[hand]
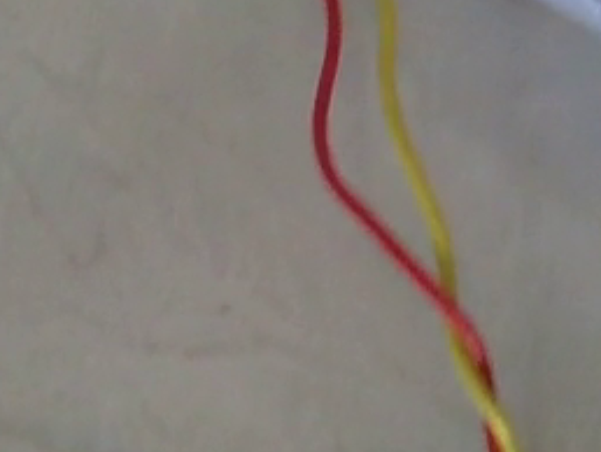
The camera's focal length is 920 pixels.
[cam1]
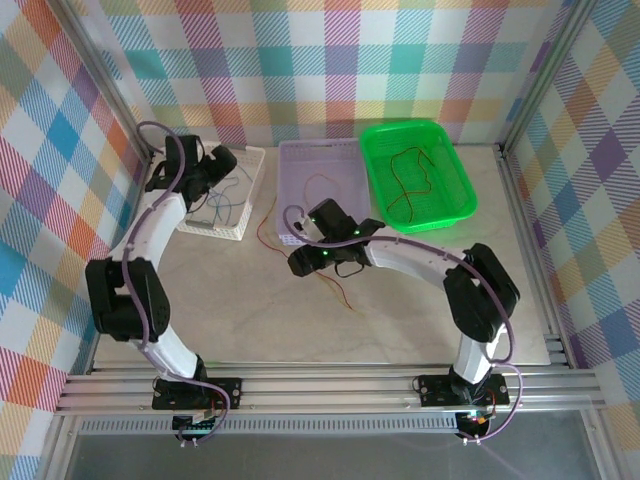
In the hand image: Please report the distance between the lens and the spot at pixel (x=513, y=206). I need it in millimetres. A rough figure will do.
187 mm
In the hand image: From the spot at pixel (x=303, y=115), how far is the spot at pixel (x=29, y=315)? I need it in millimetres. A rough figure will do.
78 mm
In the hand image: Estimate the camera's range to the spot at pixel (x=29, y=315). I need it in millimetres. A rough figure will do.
207 mm
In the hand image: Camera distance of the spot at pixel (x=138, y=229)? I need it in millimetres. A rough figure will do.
204 mm
